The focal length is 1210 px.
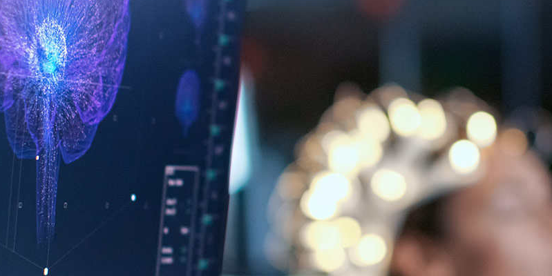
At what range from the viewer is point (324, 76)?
6.43 m

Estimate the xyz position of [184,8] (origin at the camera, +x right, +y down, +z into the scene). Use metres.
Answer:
(-0.07, -0.10, 0.92)

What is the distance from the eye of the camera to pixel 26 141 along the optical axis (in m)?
0.78

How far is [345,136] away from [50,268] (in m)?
1.23

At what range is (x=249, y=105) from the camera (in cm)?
297

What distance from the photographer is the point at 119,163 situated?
2.83 feet

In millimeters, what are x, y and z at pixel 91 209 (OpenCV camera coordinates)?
(-126, 49, 841)

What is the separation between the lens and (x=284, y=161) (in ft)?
20.7

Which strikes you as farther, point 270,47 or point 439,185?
point 270,47

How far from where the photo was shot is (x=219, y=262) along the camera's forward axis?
0.99 meters

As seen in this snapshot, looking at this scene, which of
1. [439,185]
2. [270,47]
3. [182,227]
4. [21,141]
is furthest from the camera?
[270,47]

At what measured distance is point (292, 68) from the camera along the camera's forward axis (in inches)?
252

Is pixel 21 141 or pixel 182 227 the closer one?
pixel 21 141

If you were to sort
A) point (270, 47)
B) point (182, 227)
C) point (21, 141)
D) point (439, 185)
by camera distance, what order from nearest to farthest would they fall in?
point (21, 141) → point (182, 227) → point (439, 185) → point (270, 47)

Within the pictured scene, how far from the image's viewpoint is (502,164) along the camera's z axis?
1848mm

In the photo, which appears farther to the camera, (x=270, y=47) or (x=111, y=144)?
(x=270, y=47)

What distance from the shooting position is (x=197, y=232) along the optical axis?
948 millimetres

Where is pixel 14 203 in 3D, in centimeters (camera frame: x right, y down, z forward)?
(-16, 4, 77)

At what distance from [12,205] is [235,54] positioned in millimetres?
263

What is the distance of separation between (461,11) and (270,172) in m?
1.36

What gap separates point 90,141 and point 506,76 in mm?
5766

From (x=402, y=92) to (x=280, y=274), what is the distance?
402 centimetres

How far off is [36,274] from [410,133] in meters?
1.17
